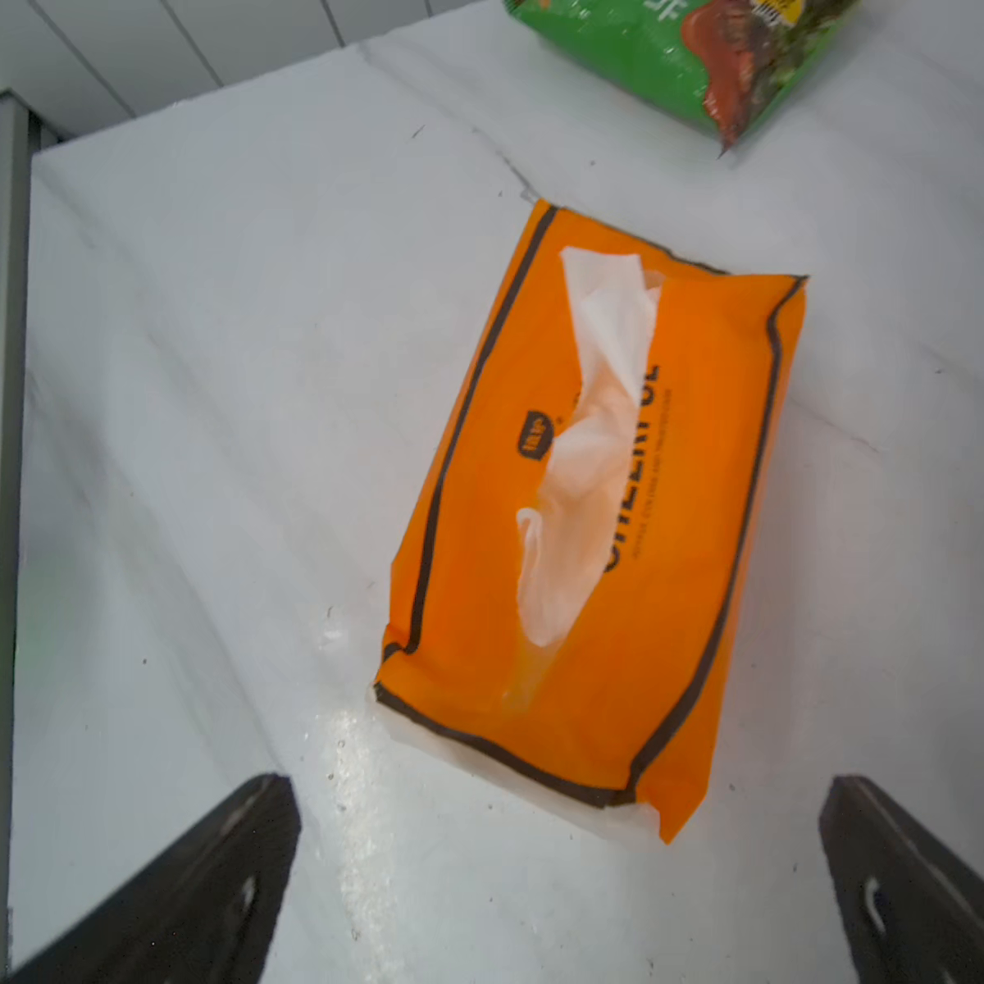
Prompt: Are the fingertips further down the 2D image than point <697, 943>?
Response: No

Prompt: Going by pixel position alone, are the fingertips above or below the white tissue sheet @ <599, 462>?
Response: Below

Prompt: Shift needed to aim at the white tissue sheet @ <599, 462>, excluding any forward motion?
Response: 0.008 m right, then 0.035 m up

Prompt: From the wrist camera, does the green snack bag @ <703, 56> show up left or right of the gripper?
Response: Right

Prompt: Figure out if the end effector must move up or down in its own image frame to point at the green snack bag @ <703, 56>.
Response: Up

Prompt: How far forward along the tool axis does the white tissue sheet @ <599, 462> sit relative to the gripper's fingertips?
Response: 0.059 m

